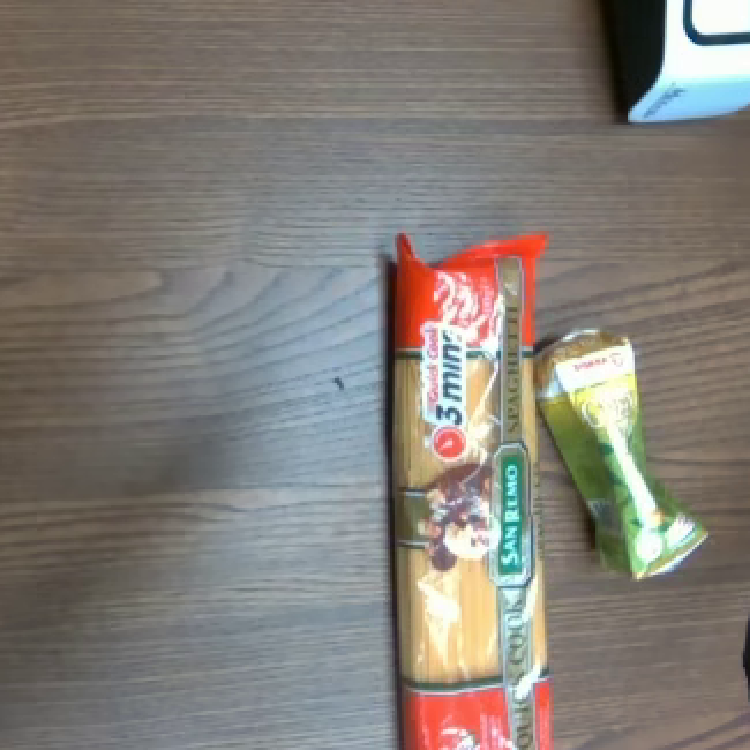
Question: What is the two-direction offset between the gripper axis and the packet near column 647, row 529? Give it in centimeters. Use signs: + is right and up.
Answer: 16.6, -19.2

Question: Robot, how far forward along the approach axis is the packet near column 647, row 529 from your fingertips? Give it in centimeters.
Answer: 24.3

